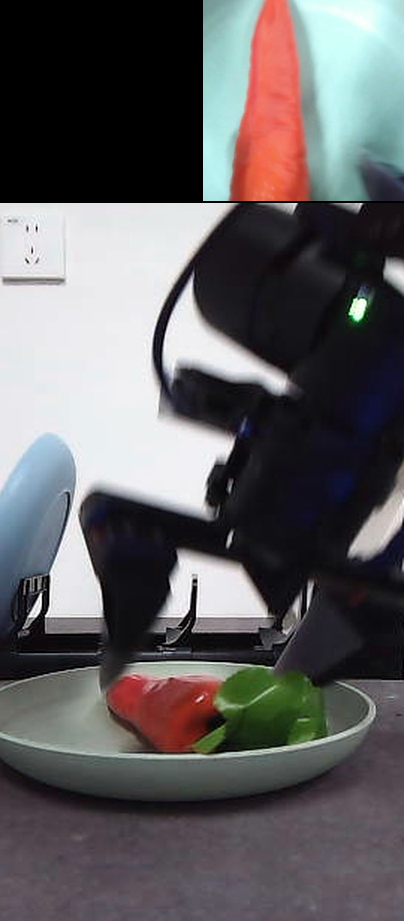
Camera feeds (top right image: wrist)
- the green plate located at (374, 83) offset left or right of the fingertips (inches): right: 2.3
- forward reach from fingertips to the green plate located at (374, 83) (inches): 1.2
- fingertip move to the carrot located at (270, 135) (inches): left: 0.1, then up: 0.6, then back: 0.2
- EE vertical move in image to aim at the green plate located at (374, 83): up
